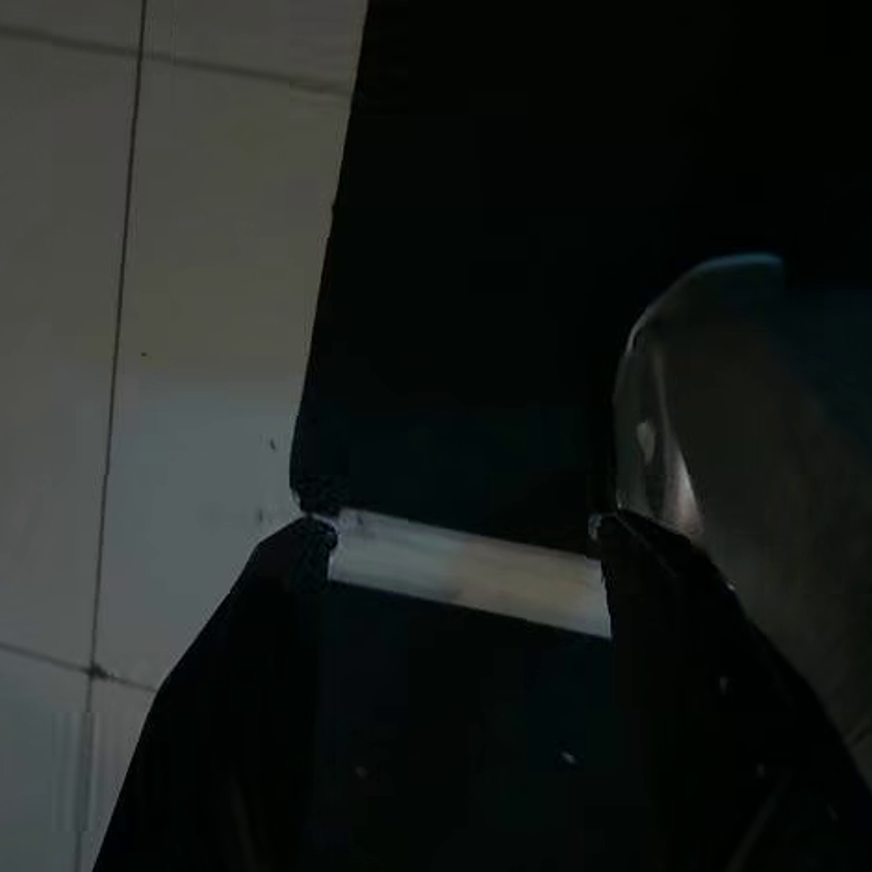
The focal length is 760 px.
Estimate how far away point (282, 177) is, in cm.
63.9
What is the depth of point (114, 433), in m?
0.723
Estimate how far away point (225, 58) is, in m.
0.628
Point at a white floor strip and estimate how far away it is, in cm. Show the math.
Location: (394, 555)
Endpoints: (460, 605), (474, 537)
Size in pixels = sqrt((474 - 460)^2 + (605 - 537)^2) = 69 px
Real size ≈ 6.6 cm
Depth = focal length * real size / size in pixels = 760 * 6.6 / 69 = 72.7 cm
